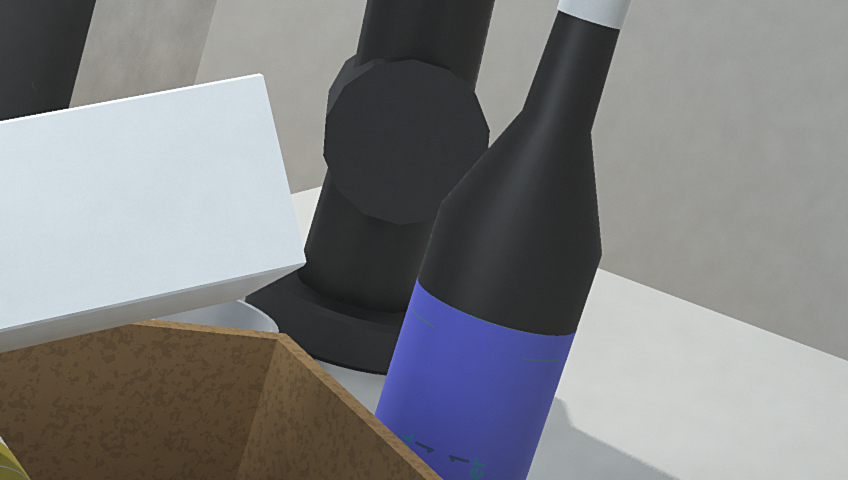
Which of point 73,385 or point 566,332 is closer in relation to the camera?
point 73,385

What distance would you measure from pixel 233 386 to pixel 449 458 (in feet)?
0.334

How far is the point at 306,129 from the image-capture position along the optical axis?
3.389m

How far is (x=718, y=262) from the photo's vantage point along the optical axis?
397.5 cm

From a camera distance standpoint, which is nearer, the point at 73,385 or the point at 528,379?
the point at 73,385

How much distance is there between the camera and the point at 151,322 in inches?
26.10

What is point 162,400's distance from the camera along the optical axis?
673mm

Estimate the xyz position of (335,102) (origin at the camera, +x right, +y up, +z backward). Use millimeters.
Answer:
(-56, 87, -1034)

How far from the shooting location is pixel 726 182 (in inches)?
153.64

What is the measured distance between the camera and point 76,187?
43.1 centimetres

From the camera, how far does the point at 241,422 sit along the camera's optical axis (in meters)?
0.697

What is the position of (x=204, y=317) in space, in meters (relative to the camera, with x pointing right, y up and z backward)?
(-0.105, -0.037, -0.777)

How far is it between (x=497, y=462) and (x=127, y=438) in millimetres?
164

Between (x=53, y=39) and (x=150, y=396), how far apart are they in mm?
151

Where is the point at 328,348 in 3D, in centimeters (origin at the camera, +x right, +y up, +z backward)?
(-6.2, -7.1, -106.1)

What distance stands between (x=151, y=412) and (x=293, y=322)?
395 mm

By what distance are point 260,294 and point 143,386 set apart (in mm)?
422

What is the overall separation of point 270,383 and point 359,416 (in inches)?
2.90

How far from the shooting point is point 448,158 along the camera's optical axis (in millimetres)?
1045

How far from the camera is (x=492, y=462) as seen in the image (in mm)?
720
